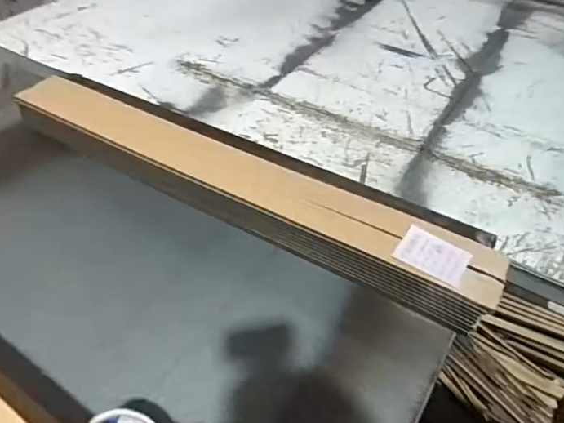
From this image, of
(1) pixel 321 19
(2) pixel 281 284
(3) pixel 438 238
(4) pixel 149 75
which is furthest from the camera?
(1) pixel 321 19

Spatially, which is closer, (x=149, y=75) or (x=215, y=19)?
(x=149, y=75)

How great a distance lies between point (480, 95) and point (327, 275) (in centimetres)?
71.3

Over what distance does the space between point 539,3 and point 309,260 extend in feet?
4.87

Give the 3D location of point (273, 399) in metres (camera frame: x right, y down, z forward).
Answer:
(-0.012, 0.249, 0.617)

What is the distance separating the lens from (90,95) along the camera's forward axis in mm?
995

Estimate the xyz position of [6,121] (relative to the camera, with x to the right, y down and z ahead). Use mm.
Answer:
(-629, -207, 1108)

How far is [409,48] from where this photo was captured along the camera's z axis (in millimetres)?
1363

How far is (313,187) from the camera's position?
0.85 metres

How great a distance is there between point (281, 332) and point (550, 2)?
1.64m

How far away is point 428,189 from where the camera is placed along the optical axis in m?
0.93

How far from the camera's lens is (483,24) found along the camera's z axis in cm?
143.8

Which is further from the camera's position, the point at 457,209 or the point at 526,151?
the point at 526,151

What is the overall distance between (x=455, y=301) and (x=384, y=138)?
0.51 meters

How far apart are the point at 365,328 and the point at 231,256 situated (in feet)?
0.95

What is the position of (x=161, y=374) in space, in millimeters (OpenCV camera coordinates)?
(-180, 244, 709)

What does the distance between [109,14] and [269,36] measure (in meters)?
0.54

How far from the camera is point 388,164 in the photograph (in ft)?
3.25

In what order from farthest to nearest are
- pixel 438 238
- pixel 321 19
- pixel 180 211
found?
pixel 321 19
pixel 180 211
pixel 438 238

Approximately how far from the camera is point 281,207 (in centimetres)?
88.2

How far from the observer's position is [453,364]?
1.46 metres

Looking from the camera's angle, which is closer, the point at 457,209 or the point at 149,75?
the point at 457,209

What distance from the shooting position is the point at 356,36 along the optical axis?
4.588 ft
